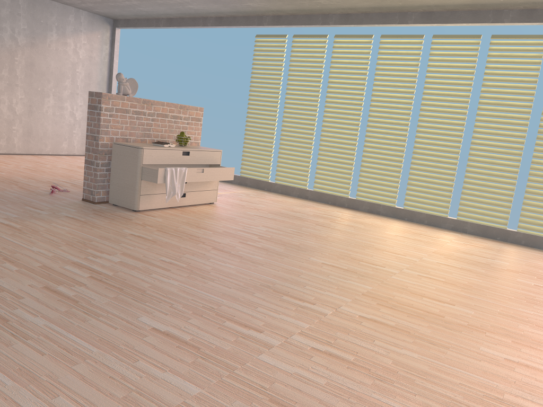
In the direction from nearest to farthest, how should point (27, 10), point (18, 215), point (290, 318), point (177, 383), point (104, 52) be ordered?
1. point (177, 383)
2. point (290, 318)
3. point (18, 215)
4. point (27, 10)
5. point (104, 52)

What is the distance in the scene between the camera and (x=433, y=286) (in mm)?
3222

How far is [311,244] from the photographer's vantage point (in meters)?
4.00

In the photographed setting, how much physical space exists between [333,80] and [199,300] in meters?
4.51

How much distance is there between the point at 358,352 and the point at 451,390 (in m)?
0.41

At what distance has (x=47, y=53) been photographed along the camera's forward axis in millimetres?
7572

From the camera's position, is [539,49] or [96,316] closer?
[96,316]

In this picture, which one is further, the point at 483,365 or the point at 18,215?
the point at 18,215

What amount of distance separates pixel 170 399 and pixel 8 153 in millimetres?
7054

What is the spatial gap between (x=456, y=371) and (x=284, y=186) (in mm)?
4827

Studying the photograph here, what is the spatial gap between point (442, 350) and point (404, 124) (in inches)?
157

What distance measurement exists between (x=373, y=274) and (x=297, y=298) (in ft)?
2.88

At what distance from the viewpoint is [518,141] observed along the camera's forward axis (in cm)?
509

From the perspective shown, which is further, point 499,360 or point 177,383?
point 499,360

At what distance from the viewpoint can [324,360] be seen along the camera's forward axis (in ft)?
6.51

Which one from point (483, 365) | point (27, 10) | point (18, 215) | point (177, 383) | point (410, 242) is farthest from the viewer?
point (27, 10)

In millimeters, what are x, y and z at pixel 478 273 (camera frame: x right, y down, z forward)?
(1635, 552, 3722)

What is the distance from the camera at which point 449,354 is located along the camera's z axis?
219cm

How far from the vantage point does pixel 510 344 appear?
7.87ft

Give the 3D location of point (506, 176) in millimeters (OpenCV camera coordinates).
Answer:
(2587, -301, 5184)

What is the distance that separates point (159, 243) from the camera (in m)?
3.44

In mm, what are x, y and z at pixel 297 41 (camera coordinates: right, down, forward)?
(355, -2241, 6485)

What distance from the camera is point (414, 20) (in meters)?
5.57
